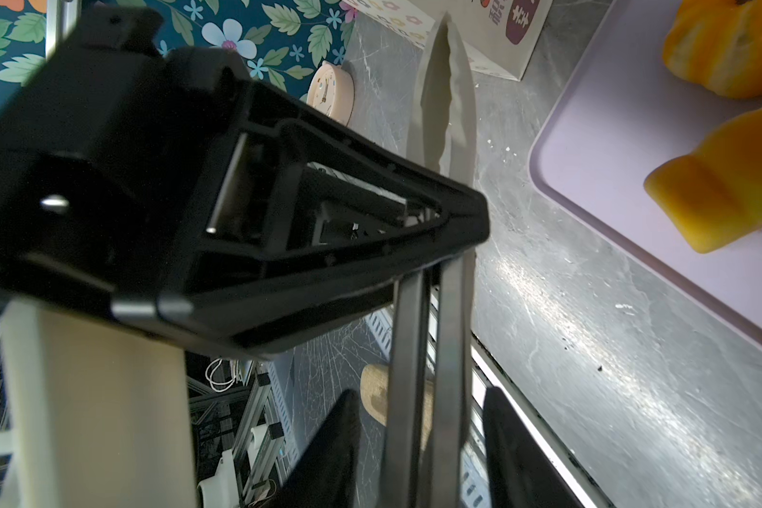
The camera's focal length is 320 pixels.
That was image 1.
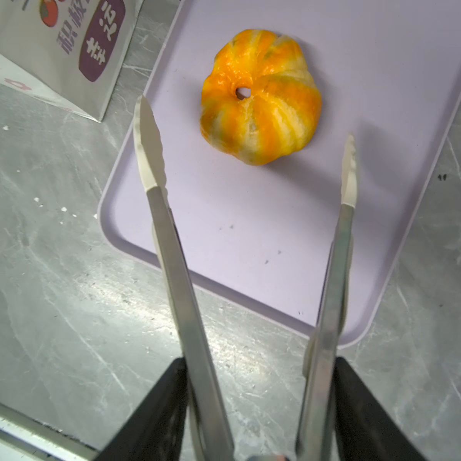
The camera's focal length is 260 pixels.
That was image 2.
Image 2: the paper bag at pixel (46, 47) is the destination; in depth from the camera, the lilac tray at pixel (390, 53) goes closer
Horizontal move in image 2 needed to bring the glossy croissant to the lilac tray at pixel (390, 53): right.
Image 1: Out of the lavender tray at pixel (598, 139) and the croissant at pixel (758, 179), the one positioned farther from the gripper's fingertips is the lavender tray.
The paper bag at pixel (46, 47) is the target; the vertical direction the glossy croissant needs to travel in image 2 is up.
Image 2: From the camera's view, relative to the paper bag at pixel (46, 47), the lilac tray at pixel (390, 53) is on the right.
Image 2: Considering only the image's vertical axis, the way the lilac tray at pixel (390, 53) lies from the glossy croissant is up.
